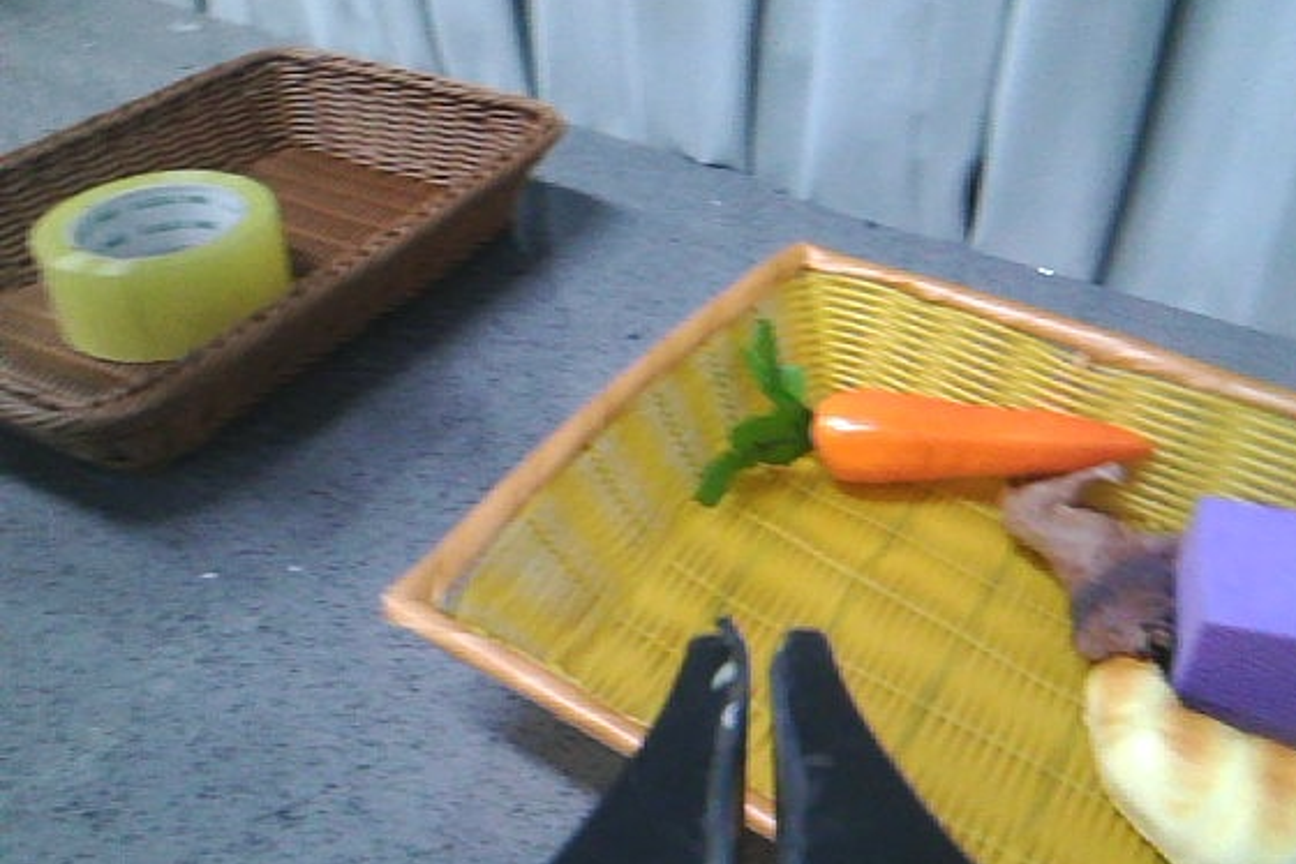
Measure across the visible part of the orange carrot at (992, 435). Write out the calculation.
Physical size ≈ 13.9 cm
Edges: (812, 435), (1140, 435)
Apparent size = 1140 − 812 = 328 px
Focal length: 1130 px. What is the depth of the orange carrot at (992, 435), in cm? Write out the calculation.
Depth = focal length × physical size ÷ apparent size = 1130 × 13.9 ÷ 328 = 47.9 cm
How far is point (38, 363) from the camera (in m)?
0.555
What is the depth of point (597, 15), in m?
0.745
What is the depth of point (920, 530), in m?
0.483
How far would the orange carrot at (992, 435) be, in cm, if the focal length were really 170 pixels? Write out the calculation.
Depth = focal length × physical size ÷ apparent size = 170 × 13.9 ÷ 328 = 7.2 cm
